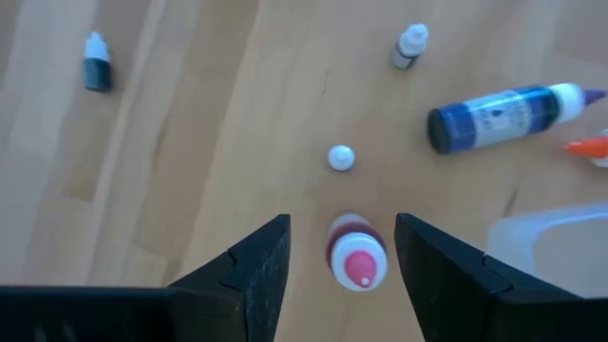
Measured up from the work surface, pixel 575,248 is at zero millimetres.
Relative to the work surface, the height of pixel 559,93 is twenty-nine millimetres.
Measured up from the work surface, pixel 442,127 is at twenty-nine millimetres.
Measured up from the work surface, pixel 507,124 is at thirty-three millimetres.
